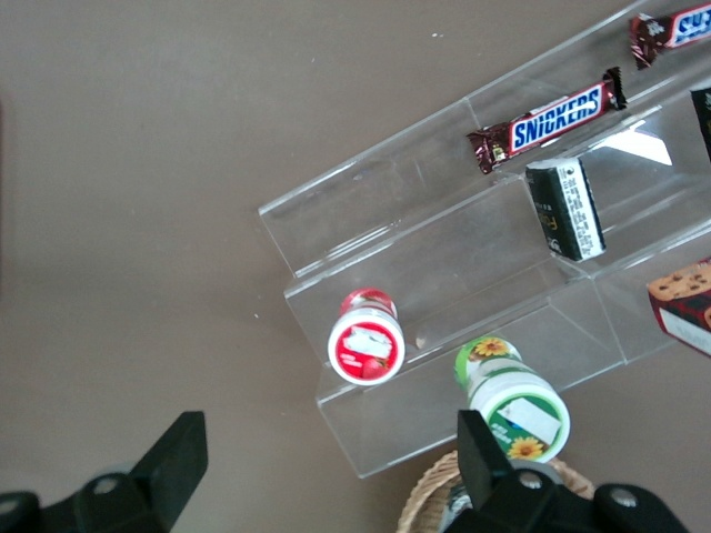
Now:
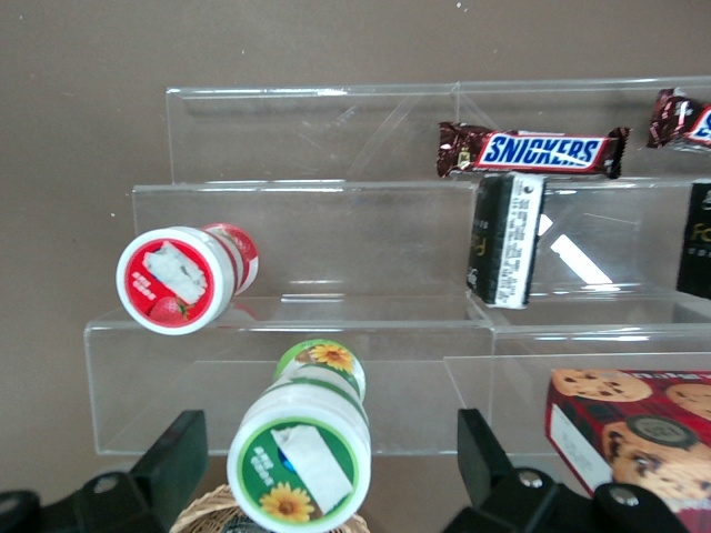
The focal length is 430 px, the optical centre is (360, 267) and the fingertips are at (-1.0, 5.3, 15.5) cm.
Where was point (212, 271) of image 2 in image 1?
[390, 331]
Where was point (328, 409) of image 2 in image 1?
[522, 383]
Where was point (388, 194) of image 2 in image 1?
[461, 213]
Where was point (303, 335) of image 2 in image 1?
[460, 342]
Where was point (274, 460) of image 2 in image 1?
[506, 427]
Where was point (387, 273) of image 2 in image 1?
[487, 268]
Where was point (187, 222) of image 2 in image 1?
[331, 301]
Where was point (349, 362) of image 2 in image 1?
[503, 346]
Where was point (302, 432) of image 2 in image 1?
[516, 404]
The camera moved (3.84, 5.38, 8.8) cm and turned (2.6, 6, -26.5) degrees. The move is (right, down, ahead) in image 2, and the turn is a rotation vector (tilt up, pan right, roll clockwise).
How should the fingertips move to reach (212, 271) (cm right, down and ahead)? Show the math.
In image 1: (390, 331)
Lens distortion: small
Corrected for the turn = (390, 331) rotated by (-2.6, -6, 26.5) degrees = (310, 347)
Parallax in x = 310 - 212 = 98 px
Pixels from centre = 310 - 360 = -50 px
Depth = (focal length × move right - pixels from centre × move ahead) / parallax = (430 × 3.84 - (-50) × 8.8) / 98 = (1651.2 - (-440)) / 98 = 2091.2 / 98 = 21.3 cm
Right of the camera = (x - centre x) × depth / focal length = (212 - 360) × 21.3 / 430 = -7.3 cm
Down from the camera = (y - centre y) × depth / focal length = (271 - 267) × 21.3 / 430 = 0.2 cm
Offset = (right, down, depth) - fingertips = (-7.3, 0.2, 21.3) - (-1.0, 5.3, 15.5) = (-6.3, -5.1, 5.8) cm
Would closing now pinch that exact spot? no
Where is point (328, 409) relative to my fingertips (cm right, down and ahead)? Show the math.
In image 1: (522, 383)
Lens distortion: small
Corrected for the turn = (522, 383) rotated by (-2.6, -6, 26.5) degrees = (405, 450)
Parallax in x = 405 - 328 = 77 px
Pixels from centre = 405 - 360 = 45 px
Depth = (focal length × move right - pixels from centre × move ahead) / parallax = (430 × 3.84 - 45 × 8.8) / 77 = (1651.2 - 396) / 77 = 1255.2 / 77 = 16.3 cm
Right of the camera = (x - centre x) × depth / focal length = (328 - 360) × 16.3 / 430 = -1.2 cm
Down from the camera = (y - centre y) × depth / focal length = (409 - 267) × 16.3 / 430 = 5.4 cm
Offset = (right, down, depth) - fingertips = (-1.2, 5.4, 16.3) - (-1.0, 5.3, 15.5) = (-0.2, 0.1, 0.8) cm
Would closing now pinch that exact spot? maybe
